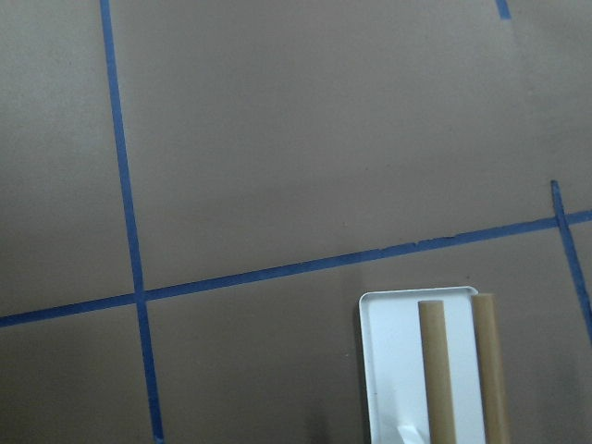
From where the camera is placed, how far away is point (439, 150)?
0.403 m

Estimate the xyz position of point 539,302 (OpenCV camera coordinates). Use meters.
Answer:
(0.214, 0.069, 0.379)

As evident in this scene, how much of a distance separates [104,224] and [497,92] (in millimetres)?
397

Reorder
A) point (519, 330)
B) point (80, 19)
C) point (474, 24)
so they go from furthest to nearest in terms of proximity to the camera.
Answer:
point (80, 19), point (474, 24), point (519, 330)

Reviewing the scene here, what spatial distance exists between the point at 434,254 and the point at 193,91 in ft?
0.924

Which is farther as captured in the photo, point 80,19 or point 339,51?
point 80,19

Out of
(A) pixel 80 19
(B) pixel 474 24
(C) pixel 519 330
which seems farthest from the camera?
(A) pixel 80 19

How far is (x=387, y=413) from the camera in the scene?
37.6cm

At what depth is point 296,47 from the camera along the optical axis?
42.7cm

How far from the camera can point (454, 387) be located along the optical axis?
37.4 cm

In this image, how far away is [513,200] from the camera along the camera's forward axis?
392 mm

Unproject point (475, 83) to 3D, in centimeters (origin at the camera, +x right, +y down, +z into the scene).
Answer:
(17.0, -13.4, 40.8)

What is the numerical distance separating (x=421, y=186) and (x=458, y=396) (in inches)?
7.41

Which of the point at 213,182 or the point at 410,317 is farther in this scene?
the point at 213,182

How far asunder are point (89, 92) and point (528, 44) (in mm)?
436

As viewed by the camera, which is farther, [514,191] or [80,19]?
[80,19]

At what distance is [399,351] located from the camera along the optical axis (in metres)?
0.382

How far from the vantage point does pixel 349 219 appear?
402 mm

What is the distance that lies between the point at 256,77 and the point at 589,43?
31.9 centimetres

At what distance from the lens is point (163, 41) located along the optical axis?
440 mm

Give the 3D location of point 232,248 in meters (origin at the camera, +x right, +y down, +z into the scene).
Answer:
(-0.060, 0.022, 0.407)

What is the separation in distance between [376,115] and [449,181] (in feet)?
0.306

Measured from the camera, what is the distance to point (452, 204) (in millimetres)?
396
